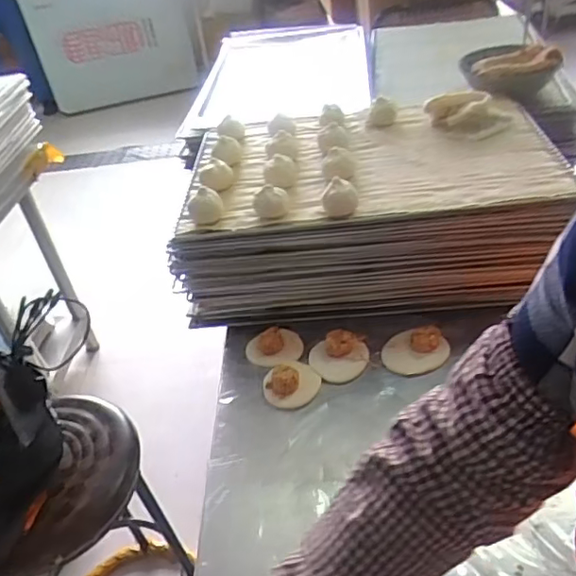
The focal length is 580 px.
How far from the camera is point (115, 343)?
215.5cm

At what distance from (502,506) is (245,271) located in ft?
1.902

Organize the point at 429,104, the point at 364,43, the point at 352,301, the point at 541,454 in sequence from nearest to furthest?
the point at 541,454
the point at 352,301
the point at 429,104
the point at 364,43

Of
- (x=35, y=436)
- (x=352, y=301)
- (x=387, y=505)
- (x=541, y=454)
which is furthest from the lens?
(x=352, y=301)

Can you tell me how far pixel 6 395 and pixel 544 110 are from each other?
1118mm

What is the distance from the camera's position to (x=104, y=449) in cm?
94.6

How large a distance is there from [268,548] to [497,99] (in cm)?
88.5

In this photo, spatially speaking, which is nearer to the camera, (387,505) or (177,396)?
(387,505)

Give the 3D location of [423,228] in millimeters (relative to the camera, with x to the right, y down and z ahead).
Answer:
(198, -86, 855)

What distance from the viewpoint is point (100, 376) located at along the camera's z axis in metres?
2.042

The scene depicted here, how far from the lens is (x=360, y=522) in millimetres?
420

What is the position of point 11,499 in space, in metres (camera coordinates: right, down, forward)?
(-0.381, 0.291, 0.807)

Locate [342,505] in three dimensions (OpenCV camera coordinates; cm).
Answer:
(4.1, 16.3, 43.7)

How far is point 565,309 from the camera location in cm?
30.0

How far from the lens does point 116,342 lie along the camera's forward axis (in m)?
2.170

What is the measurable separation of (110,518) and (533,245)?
75.4 cm

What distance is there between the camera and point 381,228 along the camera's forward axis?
2.799 feet

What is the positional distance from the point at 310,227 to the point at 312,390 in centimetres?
23.7

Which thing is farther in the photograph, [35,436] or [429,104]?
[429,104]

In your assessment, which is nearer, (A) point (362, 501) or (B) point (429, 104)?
(A) point (362, 501)

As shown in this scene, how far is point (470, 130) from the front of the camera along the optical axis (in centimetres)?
103.0

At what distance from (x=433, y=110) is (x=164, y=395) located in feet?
4.166

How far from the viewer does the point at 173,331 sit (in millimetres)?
2080
